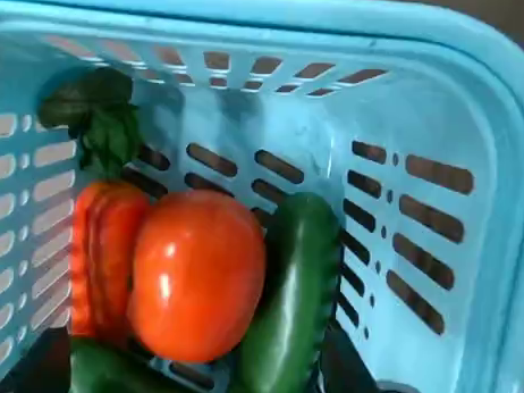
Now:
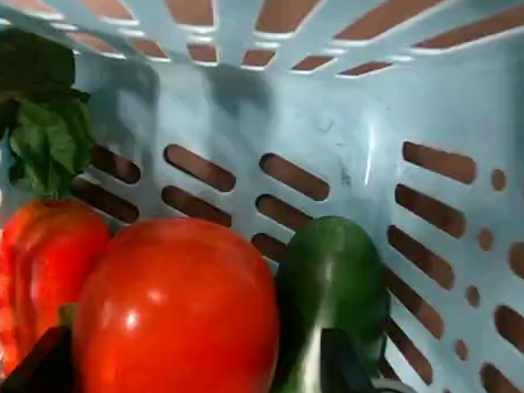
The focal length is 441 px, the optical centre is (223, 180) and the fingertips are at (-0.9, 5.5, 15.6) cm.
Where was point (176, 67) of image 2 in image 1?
[197, 89]
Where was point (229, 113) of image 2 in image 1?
[233, 121]
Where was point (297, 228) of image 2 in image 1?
[279, 203]
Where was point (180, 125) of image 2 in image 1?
[199, 129]
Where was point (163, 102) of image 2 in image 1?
[187, 113]
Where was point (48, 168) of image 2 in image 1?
[108, 158]
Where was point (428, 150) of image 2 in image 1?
[364, 145]
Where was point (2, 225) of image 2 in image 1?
[74, 197]
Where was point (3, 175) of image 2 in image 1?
[77, 162]
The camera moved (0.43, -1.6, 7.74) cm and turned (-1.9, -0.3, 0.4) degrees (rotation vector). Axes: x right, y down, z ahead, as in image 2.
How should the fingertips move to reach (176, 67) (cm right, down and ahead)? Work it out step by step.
Match in image 1: (197, 89)
Lens distortion: small
With the camera's turn undone = (197, 89) rotated by (1.9, 0.3, -0.4) degrees = (198, 74)
Shift in x = 198 - 176 = 22 px
Pixels from centre = 198 - 223 = -25 px
Depth = (focal length * move right - pixels from centre * move ahead) / shift = (441 * 0.43 - (-25) * 7.74) / 22 = (189.63 - (-193.5)) / 22 = 383.13 / 22 = 17.4 cm
Right of the camera = (x - centre x) * depth / focal length = (176 - 223) * 17.4 / 441 = -1.9 cm
Down from the camera = (y - centre y) * depth / focal length = (67 - 180) * 17.4 / 441 = -4.5 cm
From the fingertips = (right, down, depth) - fingertips = (-1.9, -4.5, 17.4) - (-0.9, 5.5, 15.6) = (-1.0, -10.0, 1.8) cm
If I closed now, would that point be between the fingertips? no
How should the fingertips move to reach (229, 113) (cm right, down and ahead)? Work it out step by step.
Match in image 1: (233, 121)
Lens distortion: small
With the camera's turn undone = (233, 121) rotated by (1.9, 0.3, -0.4) degrees = (235, 106)
Shift in y = 106 - 113 = -7 px, too small to triangulate
Estimated depth ~ 18.3 cm
Right of the camera = (x - centre x) * depth / focal length = (229 - 223) * 18.3 / 441 = 0.2 cm
Down from the camera = (y - centre y) * depth / focal length = (113 - 180) * 18.3 / 441 = -2.8 cm
From the fingertips = (right, down, depth) - fingertips = (0.2, -2.8, 18.3) - (-0.9, 5.5, 15.6) = (1.1, -8.3, 2.7) cm
If I closed now, would that point be between the fingertips? no
